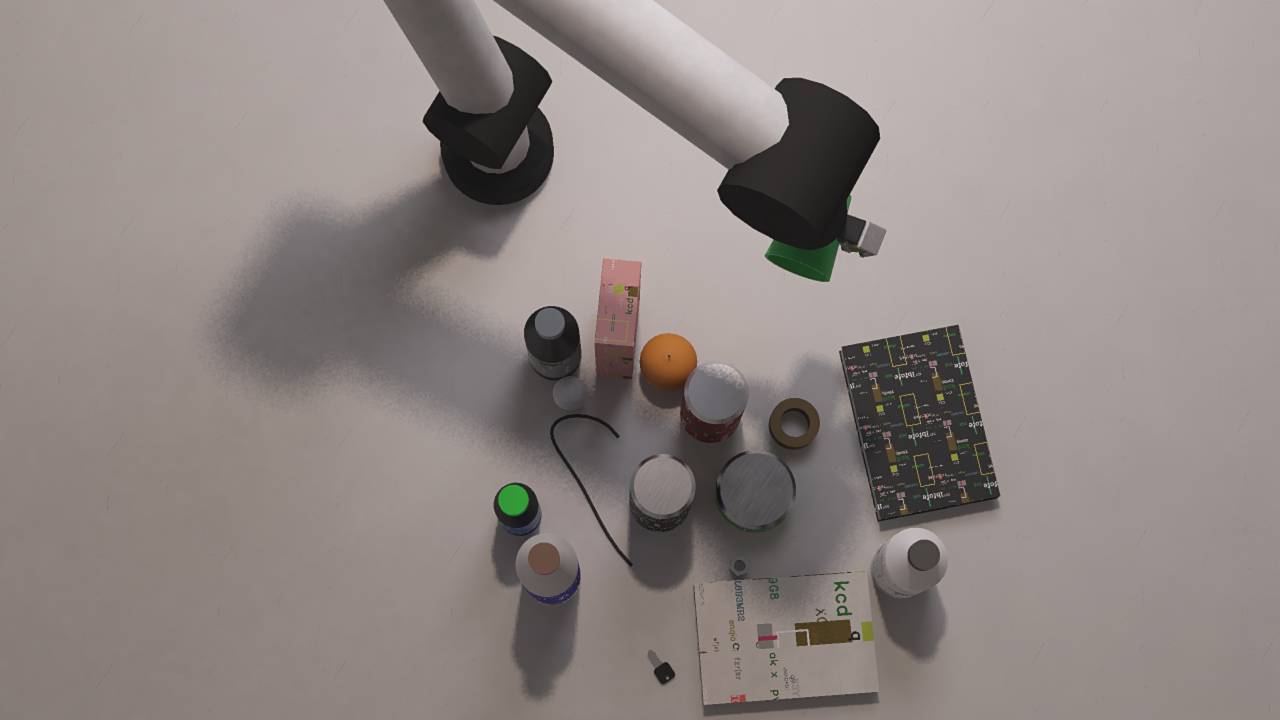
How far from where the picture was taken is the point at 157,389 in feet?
5.769

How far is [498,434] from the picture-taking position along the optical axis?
1752mm

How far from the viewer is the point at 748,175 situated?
4.164 ft

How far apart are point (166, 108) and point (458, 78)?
18.01 inches

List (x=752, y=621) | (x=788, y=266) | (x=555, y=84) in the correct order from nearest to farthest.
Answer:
(x=788, y=266)
(x=752, y=621)
(x=555, y=84)

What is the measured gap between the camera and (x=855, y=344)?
1756 millimetres

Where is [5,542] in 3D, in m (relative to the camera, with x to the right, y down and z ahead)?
(-0.676, 0.194, 1.720)

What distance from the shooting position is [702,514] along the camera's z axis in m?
1.735

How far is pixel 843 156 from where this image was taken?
4.184 feet

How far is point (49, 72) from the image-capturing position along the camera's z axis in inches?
72.34

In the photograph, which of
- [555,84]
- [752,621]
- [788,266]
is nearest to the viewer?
[788,266]

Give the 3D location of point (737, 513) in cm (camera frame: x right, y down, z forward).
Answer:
(10.3, 16.2, 170.1)

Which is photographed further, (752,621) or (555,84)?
(555,84)

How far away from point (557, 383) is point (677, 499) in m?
0.209

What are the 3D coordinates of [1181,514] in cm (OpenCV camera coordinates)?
(58.4, 16.7, 174.2)

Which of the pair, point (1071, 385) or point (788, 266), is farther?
point (1071, 385)

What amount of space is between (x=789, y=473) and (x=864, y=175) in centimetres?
35.9

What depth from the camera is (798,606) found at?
5.562ft

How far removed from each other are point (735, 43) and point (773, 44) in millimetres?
44

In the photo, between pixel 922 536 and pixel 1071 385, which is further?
pixel 1071 385

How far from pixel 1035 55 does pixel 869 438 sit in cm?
49.7

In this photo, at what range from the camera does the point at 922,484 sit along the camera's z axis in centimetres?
172.3

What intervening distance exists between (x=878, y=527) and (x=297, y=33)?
2.826ft
